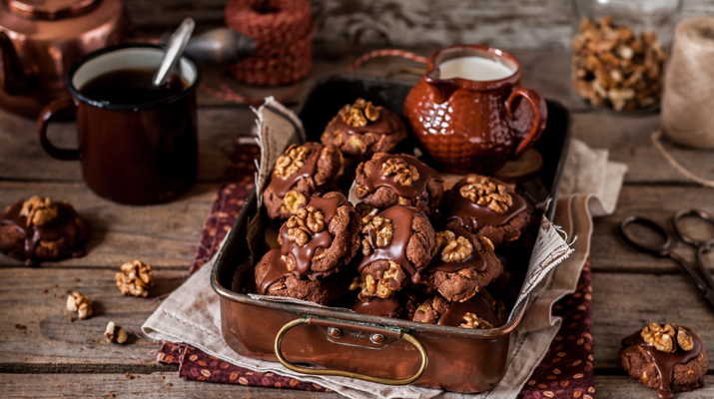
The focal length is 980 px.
In terms of distance to the camera, which is greater: the metal spoon or the walnut piece at x=486, y=194?
=> the metal spoon
Is the copper baking tray more than 500 millimeters wide, edge to edge?
=> no
I'm about to grab the chocolate cookie at x=394, y=250. How wide is it?
=> 55 millimeters
How much length does the walnut piece at x=486, y=194 have?
=> 32 millimeters
Identify whichever of the chocolate cookie at x=394, y=250 and the linen cloth at x=533, y=331 lies farther from the camera.
=> the linen cloth
